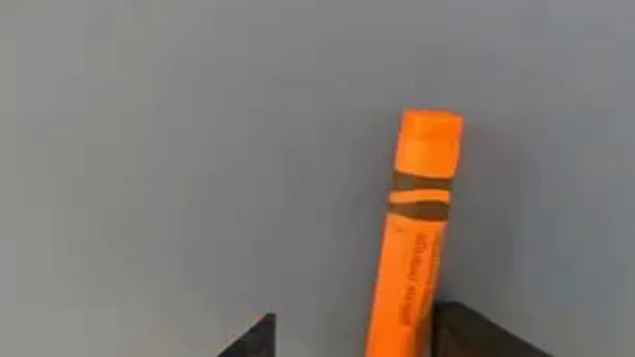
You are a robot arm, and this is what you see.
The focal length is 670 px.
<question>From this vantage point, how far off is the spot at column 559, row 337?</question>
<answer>10.0 cm</answer>
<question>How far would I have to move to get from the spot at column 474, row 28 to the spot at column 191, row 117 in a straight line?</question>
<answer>4.1 cm</answer>
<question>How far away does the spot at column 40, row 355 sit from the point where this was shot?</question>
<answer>11.2 cm</answer>
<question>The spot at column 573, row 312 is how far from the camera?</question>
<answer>9.9 cm</answer>
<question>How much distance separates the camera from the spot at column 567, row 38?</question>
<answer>9.1 cm</answer>
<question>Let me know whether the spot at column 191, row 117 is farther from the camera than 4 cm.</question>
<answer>Yes</answer>
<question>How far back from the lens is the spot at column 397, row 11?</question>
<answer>9.2 cm</answer>
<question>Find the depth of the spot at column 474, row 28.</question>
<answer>9.2 cm</answer>
